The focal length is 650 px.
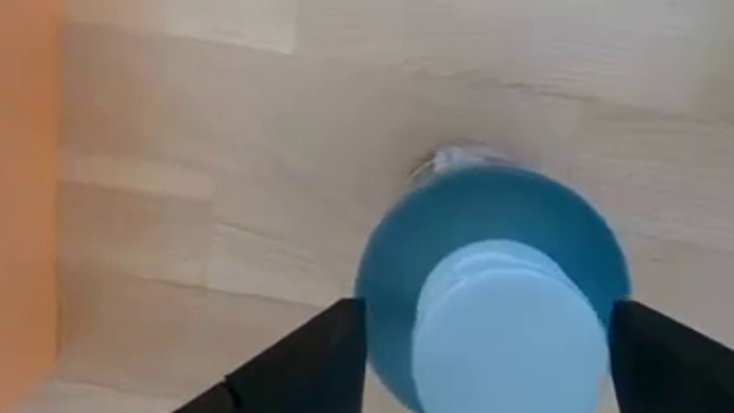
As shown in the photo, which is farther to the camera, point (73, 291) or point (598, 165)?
point (73, 291)

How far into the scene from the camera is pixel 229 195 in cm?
25.6

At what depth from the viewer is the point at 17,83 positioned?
259mm

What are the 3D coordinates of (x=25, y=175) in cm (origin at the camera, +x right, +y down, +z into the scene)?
(-13.0, -1.2, 26.4)

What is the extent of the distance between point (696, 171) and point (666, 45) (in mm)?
48

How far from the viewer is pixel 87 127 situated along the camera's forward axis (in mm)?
258

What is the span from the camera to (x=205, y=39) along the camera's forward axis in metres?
0.249

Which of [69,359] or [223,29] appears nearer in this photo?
[223,29]

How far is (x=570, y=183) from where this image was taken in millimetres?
240

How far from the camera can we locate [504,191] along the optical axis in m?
0.111

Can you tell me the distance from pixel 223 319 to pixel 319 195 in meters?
0.063

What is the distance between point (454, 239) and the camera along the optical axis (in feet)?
0.354

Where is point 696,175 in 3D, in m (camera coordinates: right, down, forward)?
(0.124, -0.012, 0.234)

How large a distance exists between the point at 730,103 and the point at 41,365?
0.287 metres

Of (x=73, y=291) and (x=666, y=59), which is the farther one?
(x=73, y=291)

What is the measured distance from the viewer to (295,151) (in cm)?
25.1

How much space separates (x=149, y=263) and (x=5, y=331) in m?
0.066
